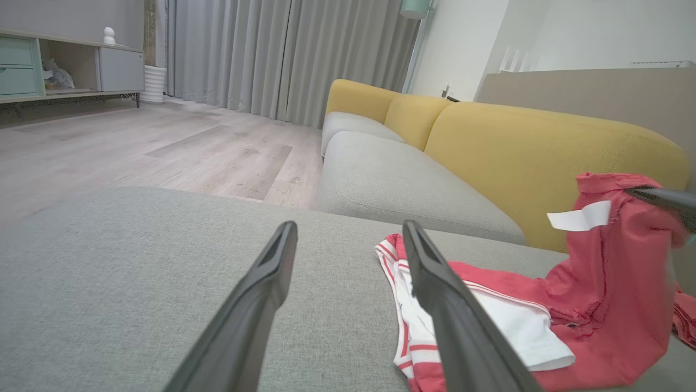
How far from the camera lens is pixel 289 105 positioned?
3.461 m

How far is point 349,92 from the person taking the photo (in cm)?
269.1

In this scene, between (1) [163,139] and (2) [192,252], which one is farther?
(1) [163,139]

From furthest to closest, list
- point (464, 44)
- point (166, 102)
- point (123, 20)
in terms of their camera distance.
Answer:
point (166, 102) > point (123, 20) > point (464, 44)

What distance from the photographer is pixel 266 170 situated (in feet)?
5.399

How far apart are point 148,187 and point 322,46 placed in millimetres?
3398

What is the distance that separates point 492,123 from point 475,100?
2.741 ft

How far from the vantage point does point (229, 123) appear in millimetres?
2614

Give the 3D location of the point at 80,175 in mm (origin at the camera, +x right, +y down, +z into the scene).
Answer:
(-1138, -137, 1080)

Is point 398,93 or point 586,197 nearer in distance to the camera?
point 586,197

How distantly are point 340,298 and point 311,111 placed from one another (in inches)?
139.96

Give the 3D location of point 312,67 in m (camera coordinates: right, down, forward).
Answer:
(-0.444, -1.748, 3.304)

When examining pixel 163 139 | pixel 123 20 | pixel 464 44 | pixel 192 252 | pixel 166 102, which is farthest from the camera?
pixel 166 102

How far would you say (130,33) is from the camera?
96.04 inches

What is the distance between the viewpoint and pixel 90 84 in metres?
1.869

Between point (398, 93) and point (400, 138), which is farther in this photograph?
point (398, 93)

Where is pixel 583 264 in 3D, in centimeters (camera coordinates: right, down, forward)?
(25.9, 6.4, 28.3)

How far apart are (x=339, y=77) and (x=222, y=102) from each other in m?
1.534

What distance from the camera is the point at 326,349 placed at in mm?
207

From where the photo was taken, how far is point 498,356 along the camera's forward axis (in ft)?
0.186

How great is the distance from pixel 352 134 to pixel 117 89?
205.9 centimetres

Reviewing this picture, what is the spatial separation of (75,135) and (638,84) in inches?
102.19

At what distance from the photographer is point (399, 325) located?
0.242 m
